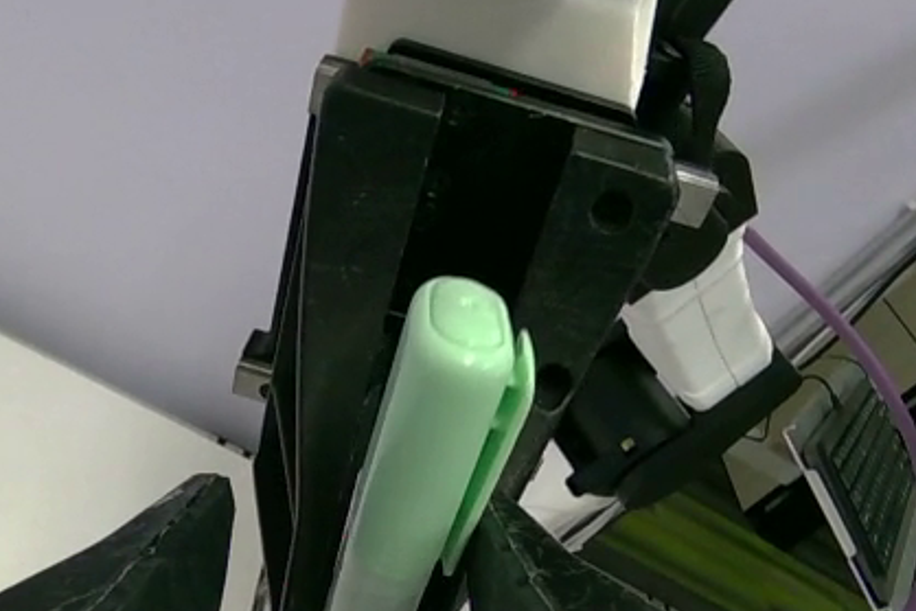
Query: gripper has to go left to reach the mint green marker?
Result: no
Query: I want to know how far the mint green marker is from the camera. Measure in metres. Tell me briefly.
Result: Approximately 0.112m.
